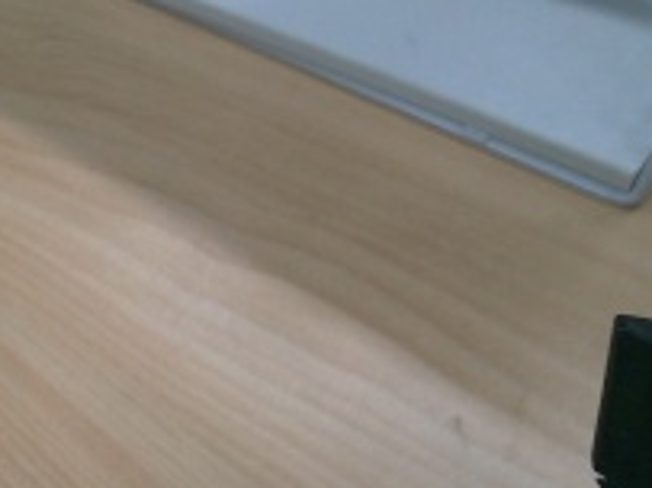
### Check which of point x=332, y=197 and point x=460, y=354 is farther from the camera.
point x=332, y=197

### Check which of point x=582, y=219 and point x=255, y=444 is farther from the camera.
point x=582, y=219

### What's the depth of point x=139, y=370 in this frame? Give it in m.
0.212

### I'd like the distance from the camera to point x=56, y=396. Give it in m.
0.206

